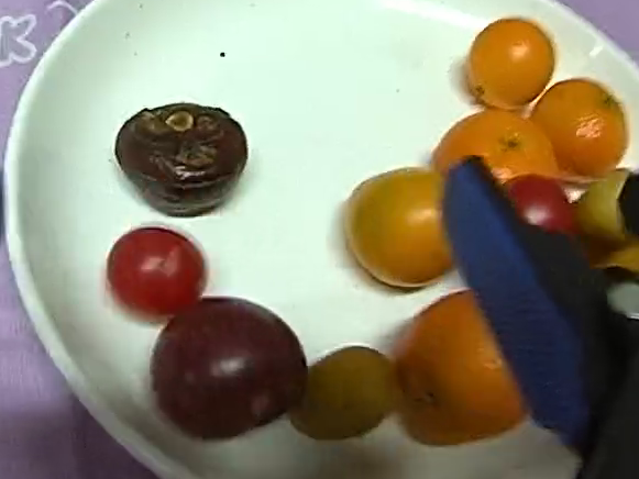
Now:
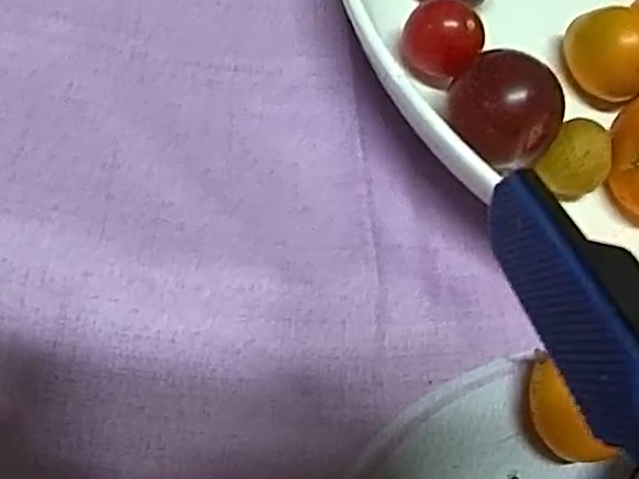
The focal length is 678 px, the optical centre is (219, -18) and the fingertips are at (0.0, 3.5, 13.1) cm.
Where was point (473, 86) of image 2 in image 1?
[174, 359]
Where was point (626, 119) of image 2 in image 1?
[411, 342]
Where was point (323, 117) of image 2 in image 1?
[35, 381]
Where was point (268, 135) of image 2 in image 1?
out of view
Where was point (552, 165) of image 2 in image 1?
[309, 417]
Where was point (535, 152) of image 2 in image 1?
[276, 416]
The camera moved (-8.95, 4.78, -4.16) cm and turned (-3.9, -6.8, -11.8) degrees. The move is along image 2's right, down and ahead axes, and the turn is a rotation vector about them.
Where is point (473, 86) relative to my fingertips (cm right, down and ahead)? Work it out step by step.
Same point in image 1: (174, 359)
Lens distortion: too large to triangulate
Estimated depth ≈ 19.4 cm
Right of the camera ≈ 7.7 cm
Down from the camera ≈ 3.2 cm
From the fingertips = (right, down, depth) - fingertips = (7.7, 3.2, 19.4) - (0.0, 3.5, 13.1) = (7.7, -0.3, 6.3) cm
If I closed now, would that point be between the fingertips? no
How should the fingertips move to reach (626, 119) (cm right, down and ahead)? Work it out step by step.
Same point in image 1: (411, 342)
Lens distortion: too large to triangulate
Estimated depth ≈ 19.9 cm
Right of the camera ≈ 14.0 cm
Down from the camera ≈ 4.7 cm
From the fingertips = (right, down, depth) - fingertips = (14.0, 4.7, 19.9) - (0.0, 3.5, 13.1) = (14.0, 1.2, 6.8) cm
If I closed now, would that point be between the fingertips? no
